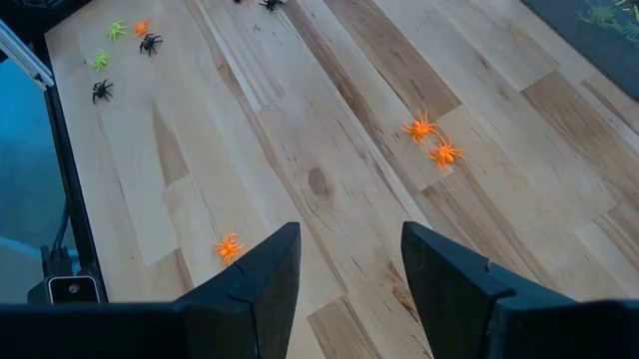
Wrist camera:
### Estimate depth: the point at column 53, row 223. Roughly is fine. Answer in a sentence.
The camera is 374 mm from the point at column 53, row 223.

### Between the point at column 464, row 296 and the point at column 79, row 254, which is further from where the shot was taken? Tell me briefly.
the point at column 79, row 254

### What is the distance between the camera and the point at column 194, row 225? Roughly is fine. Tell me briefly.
Somewhere near 332 mm.

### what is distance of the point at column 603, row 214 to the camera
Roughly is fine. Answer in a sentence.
That's 248 mm.

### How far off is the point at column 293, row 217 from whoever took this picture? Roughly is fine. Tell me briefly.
Close to 308 mm.

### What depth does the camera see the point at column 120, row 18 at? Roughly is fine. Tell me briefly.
Roughly 454 mm from the viewpoint.

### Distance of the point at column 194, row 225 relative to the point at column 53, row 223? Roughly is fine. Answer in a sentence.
I'd say 188 mm.

